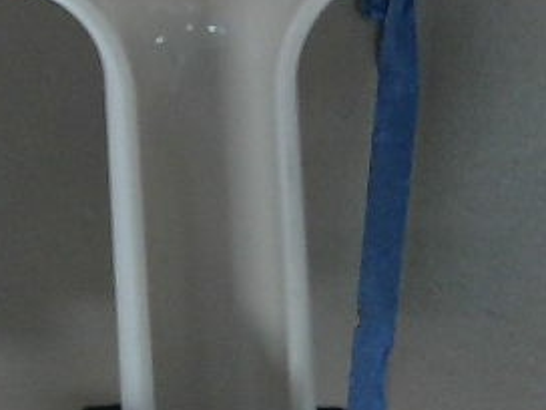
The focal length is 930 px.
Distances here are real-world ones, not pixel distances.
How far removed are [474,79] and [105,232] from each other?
94 millimetres

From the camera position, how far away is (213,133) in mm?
147

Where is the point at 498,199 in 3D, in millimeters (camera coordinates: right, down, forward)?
(54, -2, 234)

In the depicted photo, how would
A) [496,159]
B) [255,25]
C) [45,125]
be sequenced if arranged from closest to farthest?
1. [255,25]
2. [45,125]
3. [496,159]

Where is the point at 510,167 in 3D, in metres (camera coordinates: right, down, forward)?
(0.056, -0.009, 0.233)

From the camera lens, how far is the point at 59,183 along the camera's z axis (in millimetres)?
214

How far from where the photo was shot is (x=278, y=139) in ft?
0.48

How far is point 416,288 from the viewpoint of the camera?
0.773 ft

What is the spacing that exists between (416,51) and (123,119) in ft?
0.33

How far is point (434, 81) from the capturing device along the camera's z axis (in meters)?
0.23

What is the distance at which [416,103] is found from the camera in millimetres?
225

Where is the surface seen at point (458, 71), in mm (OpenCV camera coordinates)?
(43, -32, 225)

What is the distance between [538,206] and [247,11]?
0.12 meters

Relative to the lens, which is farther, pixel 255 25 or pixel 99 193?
pixel 99 193

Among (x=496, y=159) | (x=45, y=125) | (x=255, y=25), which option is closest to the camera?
(x=255, y=25)

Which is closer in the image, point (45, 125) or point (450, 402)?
point (45, 125)

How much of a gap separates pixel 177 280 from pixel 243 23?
42 millimetres

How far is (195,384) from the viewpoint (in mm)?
144

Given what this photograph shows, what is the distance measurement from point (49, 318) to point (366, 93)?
9.2 cm

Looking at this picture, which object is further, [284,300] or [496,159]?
[496,159]

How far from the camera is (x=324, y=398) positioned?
9.39 inches

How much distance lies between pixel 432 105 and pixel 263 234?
0.09m

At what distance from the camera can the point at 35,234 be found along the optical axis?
8.49 inches
